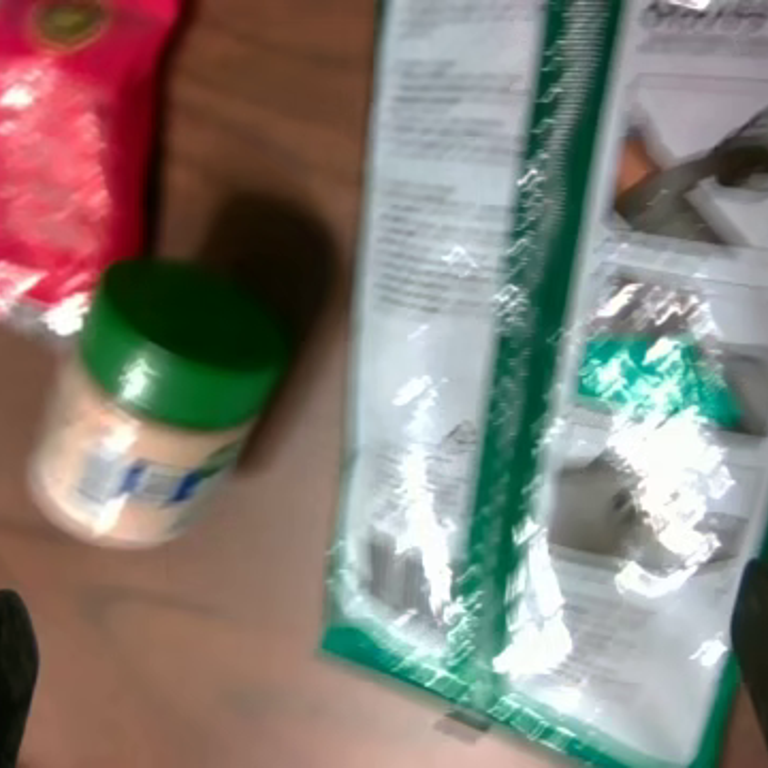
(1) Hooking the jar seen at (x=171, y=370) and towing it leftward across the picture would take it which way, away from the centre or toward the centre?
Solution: away from the centre
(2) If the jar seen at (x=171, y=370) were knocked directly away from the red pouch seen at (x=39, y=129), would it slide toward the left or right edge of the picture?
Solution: right
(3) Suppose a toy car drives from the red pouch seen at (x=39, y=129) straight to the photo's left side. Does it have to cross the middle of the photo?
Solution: no
